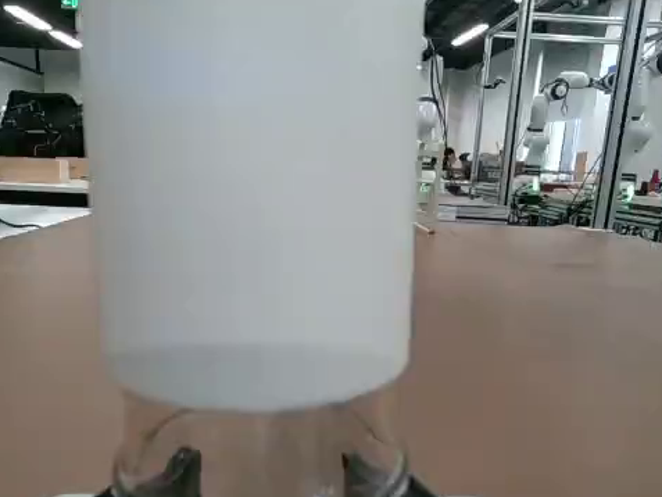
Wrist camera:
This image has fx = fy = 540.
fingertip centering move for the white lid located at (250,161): Left by 0 mm, then up by 78 mm.
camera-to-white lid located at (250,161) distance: 90 mm.
